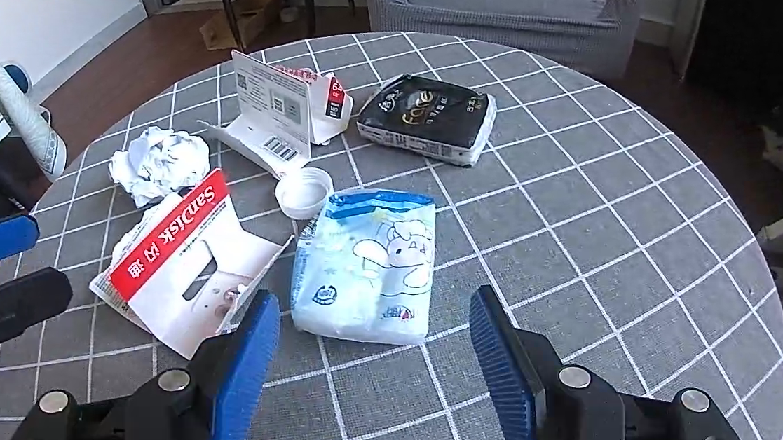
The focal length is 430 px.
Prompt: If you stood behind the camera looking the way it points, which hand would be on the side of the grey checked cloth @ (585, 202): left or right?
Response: Right.

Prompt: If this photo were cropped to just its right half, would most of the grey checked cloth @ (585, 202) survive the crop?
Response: Yes.

